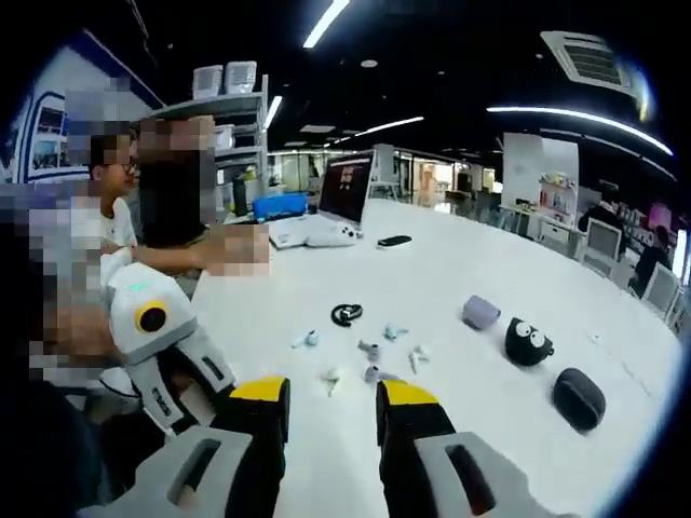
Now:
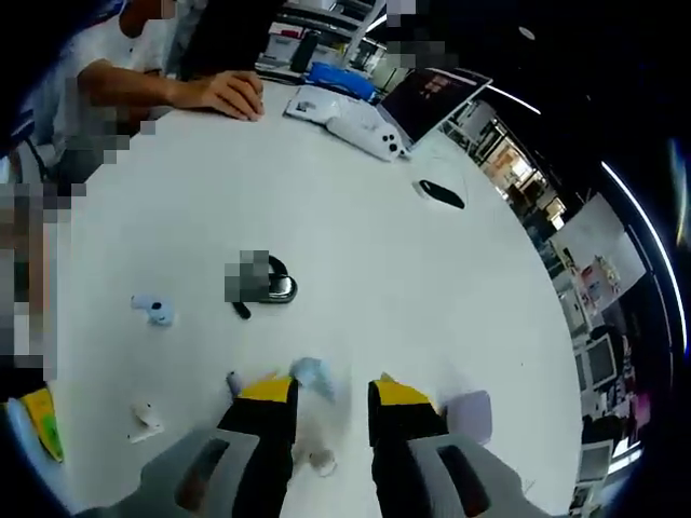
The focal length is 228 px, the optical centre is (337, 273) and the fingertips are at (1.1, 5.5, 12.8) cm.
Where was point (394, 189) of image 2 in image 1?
[368, 255]
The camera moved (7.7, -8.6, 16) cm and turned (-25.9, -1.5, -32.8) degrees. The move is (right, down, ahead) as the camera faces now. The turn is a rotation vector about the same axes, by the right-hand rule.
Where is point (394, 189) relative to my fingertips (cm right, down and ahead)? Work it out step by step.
In image 1: (368, 255)
Lens distortion: too large to triangulate
Estimated depth: about 30.2 cm
Right of the camera: about 8.1 cm
Down from the camera: about -11.9 cm
Offset = (right, down, depth) - fingertips = (8.1, -11.9, 30.2) - (1.1, 5.5, 12.8) = (7.0, -17.4, 17.4) cm
Is that point where the fingertips would close? no
